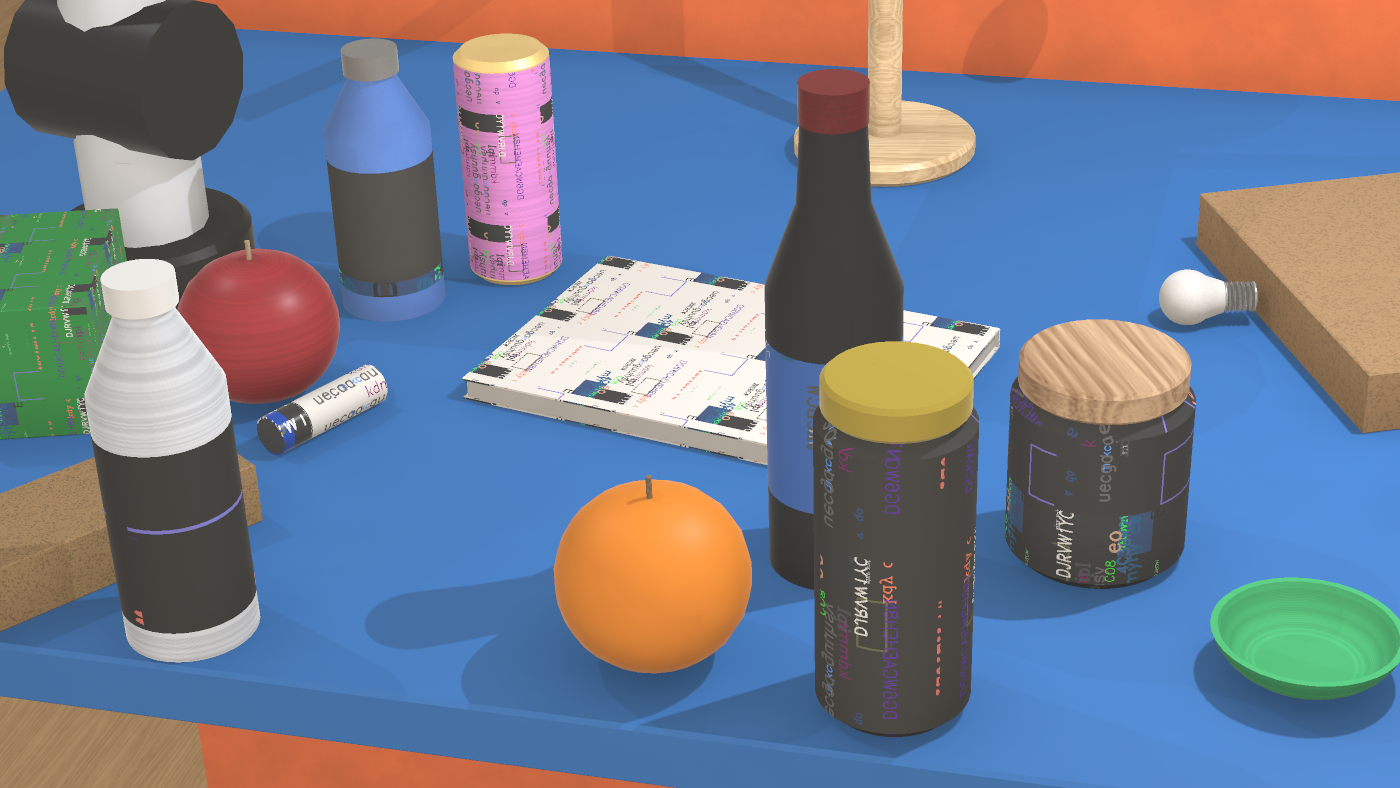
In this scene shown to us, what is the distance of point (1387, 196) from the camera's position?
4.374 ft

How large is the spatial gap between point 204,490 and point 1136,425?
39.6 cm

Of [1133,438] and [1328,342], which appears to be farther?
[1328,342]

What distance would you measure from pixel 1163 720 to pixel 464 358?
18.13 inches

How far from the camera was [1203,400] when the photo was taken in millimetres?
1202

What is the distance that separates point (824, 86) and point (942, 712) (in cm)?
25.9

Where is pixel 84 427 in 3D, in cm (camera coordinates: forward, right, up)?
(120.3, -31.3, -1.7)

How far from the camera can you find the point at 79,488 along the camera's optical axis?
1.096 metres

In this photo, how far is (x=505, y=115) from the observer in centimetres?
128.9

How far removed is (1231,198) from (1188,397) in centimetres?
33.3

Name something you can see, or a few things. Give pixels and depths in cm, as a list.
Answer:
- bottle (169,474): 98.1 cm

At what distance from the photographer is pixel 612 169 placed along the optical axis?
148.5cm

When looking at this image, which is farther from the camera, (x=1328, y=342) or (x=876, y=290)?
(x=1328, y=342)

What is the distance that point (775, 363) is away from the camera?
1019 millimetres

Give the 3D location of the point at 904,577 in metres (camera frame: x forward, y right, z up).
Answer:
(0.919, 0.079, -0.071)

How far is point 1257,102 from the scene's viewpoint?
155.0 cm

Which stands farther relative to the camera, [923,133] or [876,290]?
[923,133]

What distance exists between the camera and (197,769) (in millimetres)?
2216
